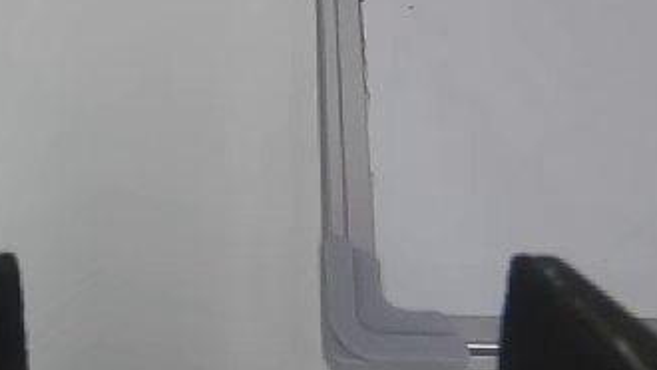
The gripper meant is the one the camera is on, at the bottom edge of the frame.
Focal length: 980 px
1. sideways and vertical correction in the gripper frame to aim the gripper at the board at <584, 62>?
151 millimeters right / 75 millimeters down
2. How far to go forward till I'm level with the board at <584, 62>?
301 millimeters
